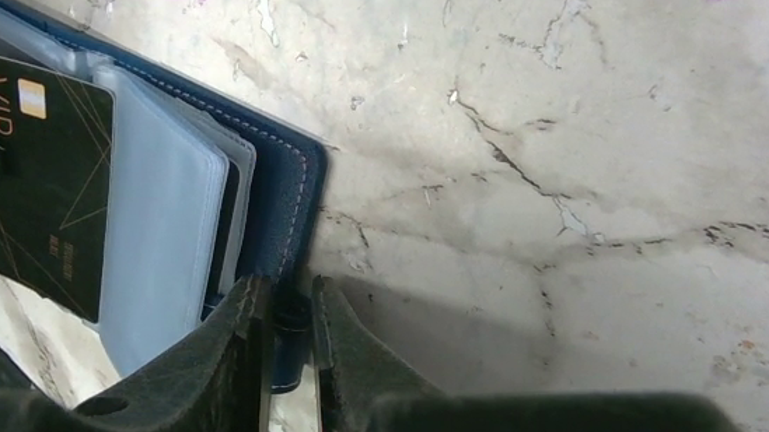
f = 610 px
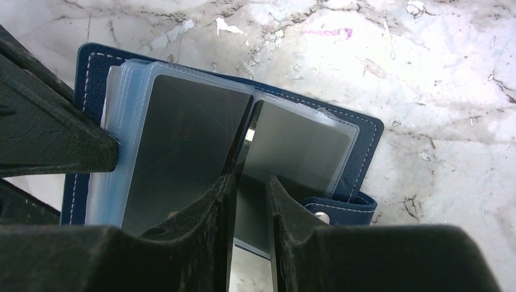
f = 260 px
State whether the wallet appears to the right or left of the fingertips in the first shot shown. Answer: Left.
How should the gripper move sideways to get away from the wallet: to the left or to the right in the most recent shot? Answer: Left.
